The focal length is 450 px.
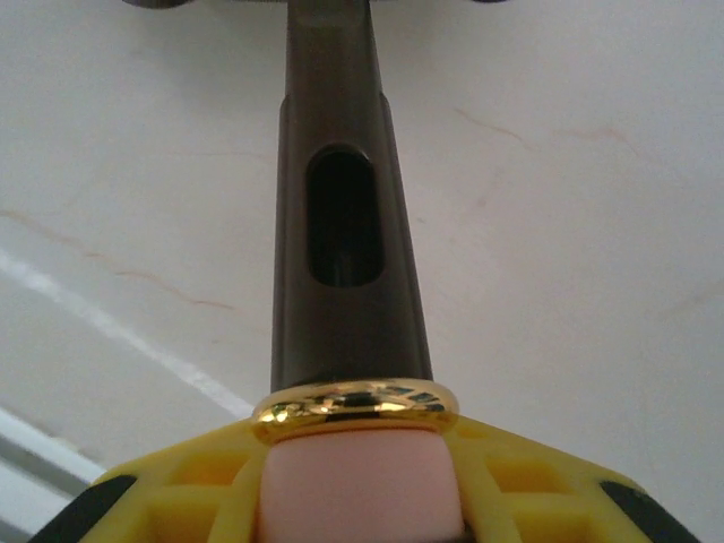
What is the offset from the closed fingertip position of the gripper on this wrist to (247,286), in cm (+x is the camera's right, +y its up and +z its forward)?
(-5.0, 2.7, 9.7)

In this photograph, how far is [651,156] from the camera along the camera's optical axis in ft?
0.74

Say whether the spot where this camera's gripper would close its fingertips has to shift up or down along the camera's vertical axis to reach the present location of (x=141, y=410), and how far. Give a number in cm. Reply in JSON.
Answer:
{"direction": "down", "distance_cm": 2.5}

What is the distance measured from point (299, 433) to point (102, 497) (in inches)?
1.08

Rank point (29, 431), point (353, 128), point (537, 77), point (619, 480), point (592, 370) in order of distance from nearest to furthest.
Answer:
point (619, 480), point (353, 128), point (29, 431), point (537, 77), point (592, 370)

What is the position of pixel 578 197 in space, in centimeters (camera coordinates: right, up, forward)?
(10.8, 3.7, 21.8)

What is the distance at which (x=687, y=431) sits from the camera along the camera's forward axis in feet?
0.81

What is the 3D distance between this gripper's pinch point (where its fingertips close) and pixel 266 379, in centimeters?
11.2

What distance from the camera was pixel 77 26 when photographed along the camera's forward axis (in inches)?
6.58

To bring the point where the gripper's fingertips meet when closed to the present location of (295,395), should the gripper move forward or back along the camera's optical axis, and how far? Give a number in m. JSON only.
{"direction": "back", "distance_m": 0.033}

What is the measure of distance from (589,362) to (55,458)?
0.829 ft

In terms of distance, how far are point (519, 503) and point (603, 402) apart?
21.0 cm

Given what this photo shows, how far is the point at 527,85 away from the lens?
207 millimetres

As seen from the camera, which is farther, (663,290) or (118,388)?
(663,290)

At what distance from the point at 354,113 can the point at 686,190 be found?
0.726ft

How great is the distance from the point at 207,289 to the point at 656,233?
22.5cm

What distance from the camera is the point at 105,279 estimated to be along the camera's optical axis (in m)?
0.18

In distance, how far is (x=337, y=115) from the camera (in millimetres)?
91

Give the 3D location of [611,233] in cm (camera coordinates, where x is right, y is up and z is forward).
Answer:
(12.8, 1.9, 22.4)

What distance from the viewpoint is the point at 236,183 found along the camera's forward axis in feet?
0.61

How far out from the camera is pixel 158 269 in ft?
0.60

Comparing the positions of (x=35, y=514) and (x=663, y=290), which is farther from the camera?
(x=663, y=290)

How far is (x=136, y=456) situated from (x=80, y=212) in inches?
4.15

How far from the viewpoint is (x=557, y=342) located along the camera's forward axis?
0.23 meters

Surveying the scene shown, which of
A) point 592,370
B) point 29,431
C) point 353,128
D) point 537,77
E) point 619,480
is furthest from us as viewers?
point 592,370

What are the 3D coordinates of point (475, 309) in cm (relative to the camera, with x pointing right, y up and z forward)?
(5.6, -1.8, 21.3)

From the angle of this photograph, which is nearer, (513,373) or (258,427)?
(258,427)
